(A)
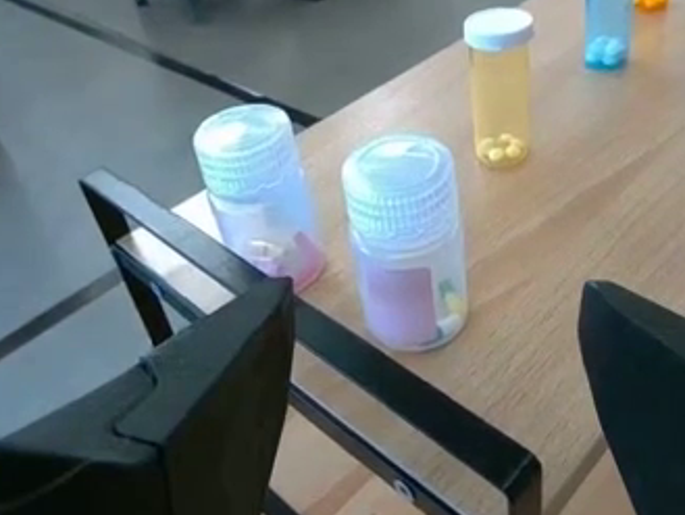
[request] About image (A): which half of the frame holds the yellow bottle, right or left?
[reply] right
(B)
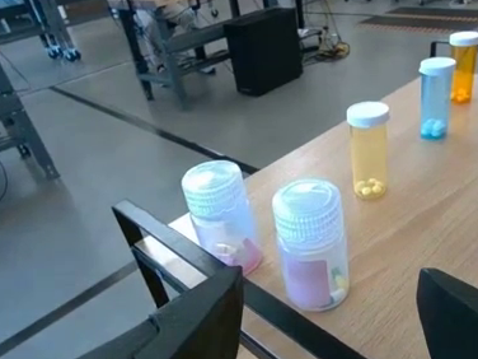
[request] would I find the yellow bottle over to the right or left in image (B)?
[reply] right
